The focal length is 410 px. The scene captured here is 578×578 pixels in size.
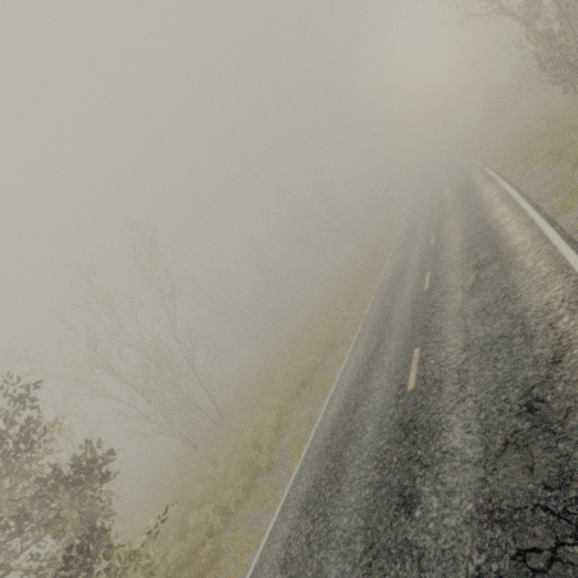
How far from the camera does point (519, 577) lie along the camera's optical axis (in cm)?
325

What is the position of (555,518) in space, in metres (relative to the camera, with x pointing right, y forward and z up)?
(2.52, 3.48, -2.16)

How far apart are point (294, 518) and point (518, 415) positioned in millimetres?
4727

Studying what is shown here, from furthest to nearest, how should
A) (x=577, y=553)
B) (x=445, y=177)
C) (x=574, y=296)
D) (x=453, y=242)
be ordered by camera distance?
(x=445, y=177) → (x=453, y=242) → (x=574, y=296) → (x=577, y=553)

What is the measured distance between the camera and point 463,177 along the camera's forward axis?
29182mm

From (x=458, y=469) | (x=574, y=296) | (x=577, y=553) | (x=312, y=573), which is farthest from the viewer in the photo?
(x=574, y=296)

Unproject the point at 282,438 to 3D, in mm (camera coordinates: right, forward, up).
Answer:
(-188, 13018, -4956)

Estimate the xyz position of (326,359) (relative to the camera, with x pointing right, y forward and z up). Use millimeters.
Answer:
(1638, 17323, -3087)

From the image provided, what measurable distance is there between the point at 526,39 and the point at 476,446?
18.3 metres

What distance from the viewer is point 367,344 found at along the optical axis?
13484 mm

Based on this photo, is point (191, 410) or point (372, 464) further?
point (191, 410)

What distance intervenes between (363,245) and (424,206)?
14.7 meters

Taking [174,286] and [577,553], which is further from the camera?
[174,286]

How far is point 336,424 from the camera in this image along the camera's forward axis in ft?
31.8

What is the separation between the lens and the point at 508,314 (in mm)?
7518

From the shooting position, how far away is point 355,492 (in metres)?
6.42

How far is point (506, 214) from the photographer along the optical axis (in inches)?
522

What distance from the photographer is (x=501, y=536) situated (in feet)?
12.2

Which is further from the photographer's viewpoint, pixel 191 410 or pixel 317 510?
pixel 191 410

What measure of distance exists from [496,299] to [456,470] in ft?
15.2
